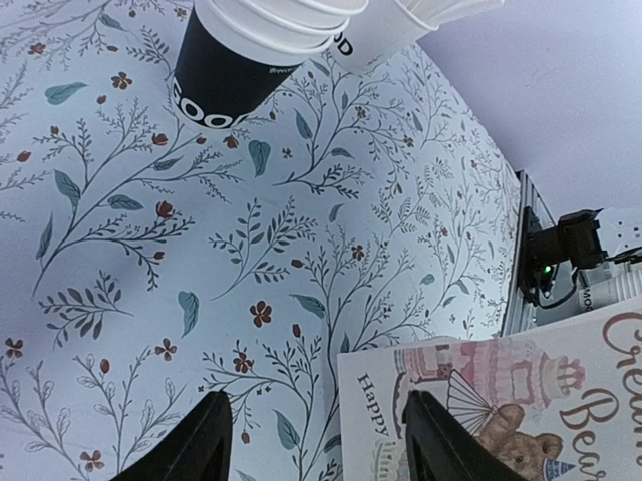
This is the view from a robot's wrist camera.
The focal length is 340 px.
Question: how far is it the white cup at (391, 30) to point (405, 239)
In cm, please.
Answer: approx. 21.7 cm

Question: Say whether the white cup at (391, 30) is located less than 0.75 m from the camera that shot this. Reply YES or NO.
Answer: YES

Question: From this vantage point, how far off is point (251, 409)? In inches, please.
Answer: approx. 7.8 in

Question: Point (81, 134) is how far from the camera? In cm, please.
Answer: approx. 18.3 cm

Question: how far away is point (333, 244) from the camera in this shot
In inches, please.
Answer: approx. 10.9 in

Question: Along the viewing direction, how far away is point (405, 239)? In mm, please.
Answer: approx. 331 mm

